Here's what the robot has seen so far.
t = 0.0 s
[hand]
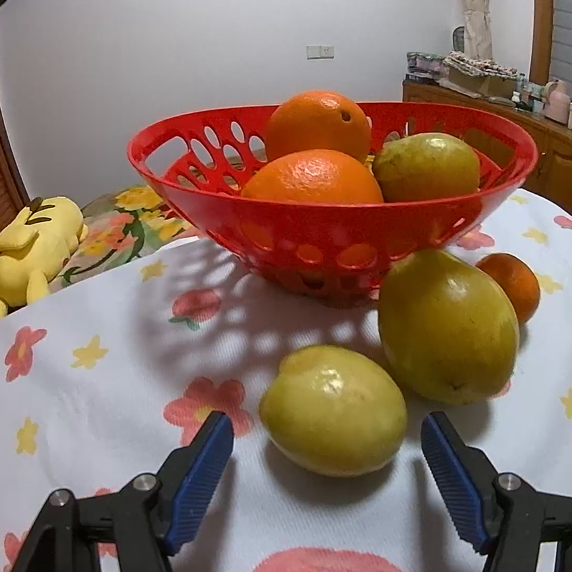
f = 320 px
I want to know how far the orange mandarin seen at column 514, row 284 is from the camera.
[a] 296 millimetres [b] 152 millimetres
b
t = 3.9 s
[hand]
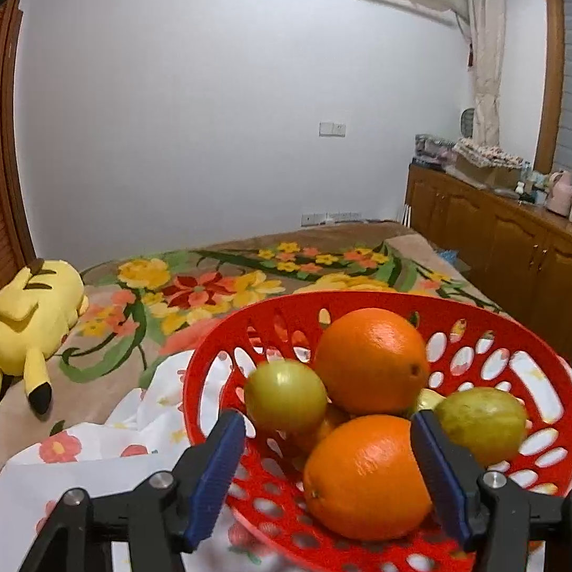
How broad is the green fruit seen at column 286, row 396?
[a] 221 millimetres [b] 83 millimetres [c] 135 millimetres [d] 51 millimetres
d
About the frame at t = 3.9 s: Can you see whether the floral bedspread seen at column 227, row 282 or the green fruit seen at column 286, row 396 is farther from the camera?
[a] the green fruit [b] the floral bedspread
b
